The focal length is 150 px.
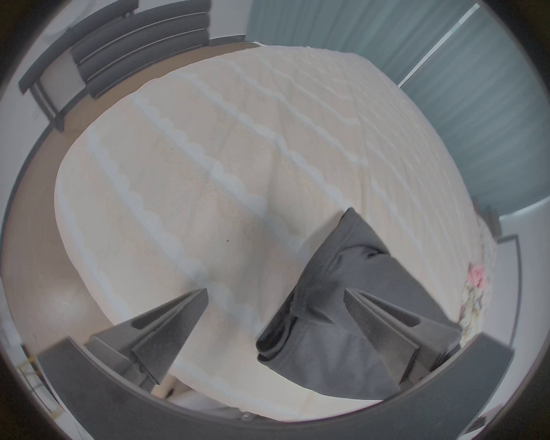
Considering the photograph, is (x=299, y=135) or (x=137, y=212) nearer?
(x=137, y=212)

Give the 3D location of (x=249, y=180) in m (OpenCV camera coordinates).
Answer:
(-0.024, -0.038, 0.142)

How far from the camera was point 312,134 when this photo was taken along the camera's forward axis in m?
0.18

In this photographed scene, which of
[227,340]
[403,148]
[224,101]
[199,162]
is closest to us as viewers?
[227,340]

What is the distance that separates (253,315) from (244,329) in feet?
0.05

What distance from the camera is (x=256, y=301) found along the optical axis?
0.12m

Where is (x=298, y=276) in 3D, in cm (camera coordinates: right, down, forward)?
(2.3, 5.3, 13.4)

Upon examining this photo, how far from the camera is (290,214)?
0.478 ft

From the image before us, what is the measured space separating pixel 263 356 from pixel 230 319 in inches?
1.87

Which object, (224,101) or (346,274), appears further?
(224,101)

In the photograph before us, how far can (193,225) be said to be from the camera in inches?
4.68

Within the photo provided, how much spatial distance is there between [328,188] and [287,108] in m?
0.14

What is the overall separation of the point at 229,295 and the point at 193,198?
91 mm

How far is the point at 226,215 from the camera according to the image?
0.13m

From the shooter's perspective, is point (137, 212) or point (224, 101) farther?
point (224, 101)

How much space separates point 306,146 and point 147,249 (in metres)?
0.20

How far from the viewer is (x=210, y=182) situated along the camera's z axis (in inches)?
5.19

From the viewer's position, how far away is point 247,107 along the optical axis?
169mm

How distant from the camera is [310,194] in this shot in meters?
0.16

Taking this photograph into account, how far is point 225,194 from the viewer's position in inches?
5.23

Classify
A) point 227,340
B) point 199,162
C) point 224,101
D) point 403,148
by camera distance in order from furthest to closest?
point 403,148 → point 224,101 → point 199,162 → point 227,340

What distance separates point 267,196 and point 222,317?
0.381 ft

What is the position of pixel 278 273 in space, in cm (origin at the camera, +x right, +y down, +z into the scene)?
(0.4, 4.9, 13.0)
